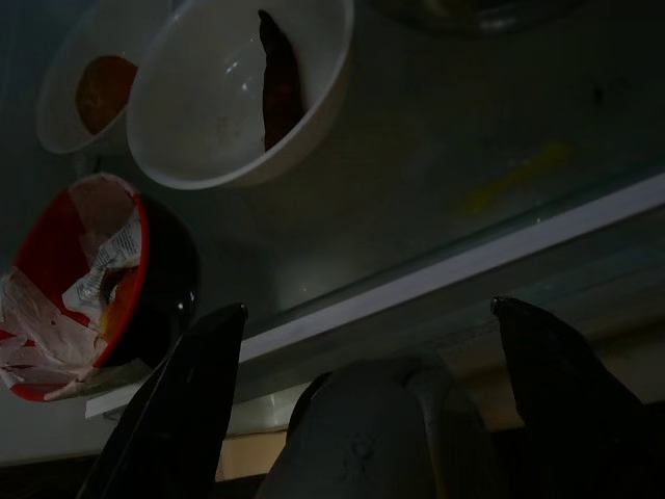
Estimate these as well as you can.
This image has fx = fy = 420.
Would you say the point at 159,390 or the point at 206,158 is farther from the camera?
point at 206,158
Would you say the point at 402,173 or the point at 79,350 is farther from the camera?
point at 79,350
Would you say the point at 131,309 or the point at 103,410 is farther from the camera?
point at 103,410
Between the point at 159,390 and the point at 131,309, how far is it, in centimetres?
13.6
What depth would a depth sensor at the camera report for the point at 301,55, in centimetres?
26.1
